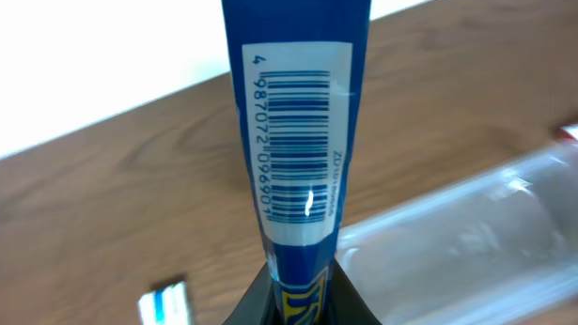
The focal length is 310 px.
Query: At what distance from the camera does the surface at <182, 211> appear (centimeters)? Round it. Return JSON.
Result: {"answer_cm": 44}
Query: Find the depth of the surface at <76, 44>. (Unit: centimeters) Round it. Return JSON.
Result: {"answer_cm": 38}
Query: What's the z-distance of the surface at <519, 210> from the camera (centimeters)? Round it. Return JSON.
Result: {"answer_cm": 40}
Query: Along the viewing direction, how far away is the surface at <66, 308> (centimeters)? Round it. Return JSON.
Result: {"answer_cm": 40}
